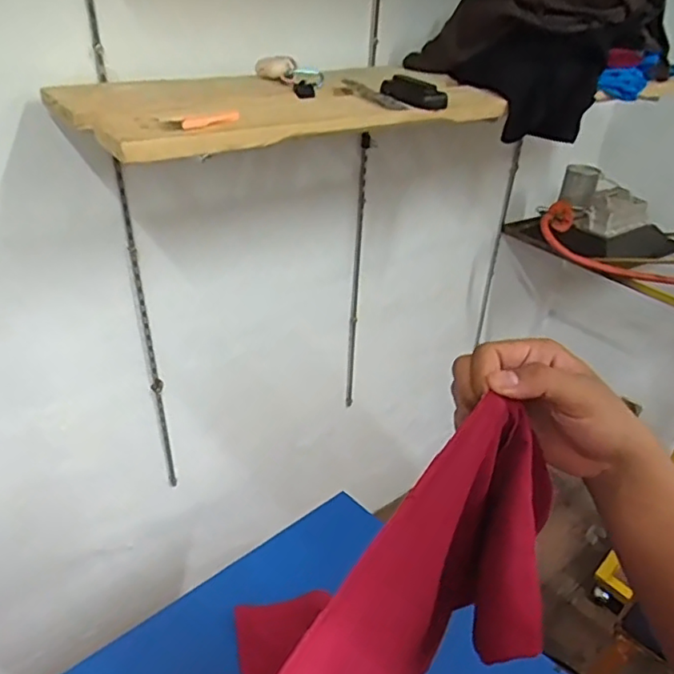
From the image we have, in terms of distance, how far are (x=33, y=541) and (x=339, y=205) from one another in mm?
933

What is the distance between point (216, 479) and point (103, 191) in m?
0.81

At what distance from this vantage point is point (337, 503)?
3.203 feet

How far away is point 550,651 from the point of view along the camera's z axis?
1.54m

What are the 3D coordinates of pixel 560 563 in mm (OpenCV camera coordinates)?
(755, 767, 1923)

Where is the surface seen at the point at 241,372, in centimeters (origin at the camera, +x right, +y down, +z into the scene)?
(-22.8, 8.7, 142.0)

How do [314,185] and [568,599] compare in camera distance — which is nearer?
[314,185]

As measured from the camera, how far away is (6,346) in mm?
986

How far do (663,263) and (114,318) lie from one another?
1153mm

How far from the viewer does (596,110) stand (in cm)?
130.3

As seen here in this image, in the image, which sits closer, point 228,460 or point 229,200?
point 229,200

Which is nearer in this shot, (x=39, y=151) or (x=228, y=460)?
(x=39, y=151)

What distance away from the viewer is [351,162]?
118.5 cm

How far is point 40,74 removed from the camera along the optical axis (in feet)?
2.72

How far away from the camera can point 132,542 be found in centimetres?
134.3

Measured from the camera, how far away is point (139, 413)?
118.9 cm

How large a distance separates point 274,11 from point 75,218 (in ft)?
2.26

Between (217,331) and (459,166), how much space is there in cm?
65.1

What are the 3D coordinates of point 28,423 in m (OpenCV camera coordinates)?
(-0.550, 0.155, 1.068)

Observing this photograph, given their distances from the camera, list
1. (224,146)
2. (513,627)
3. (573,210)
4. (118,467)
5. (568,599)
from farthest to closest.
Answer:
(568,599) > (573,210) > (118,467) > (224,146) > (513,627)

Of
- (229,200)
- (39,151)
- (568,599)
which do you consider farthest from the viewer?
(568,599)

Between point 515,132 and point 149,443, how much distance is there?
0.92 meters

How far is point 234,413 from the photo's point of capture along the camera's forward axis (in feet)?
4.81
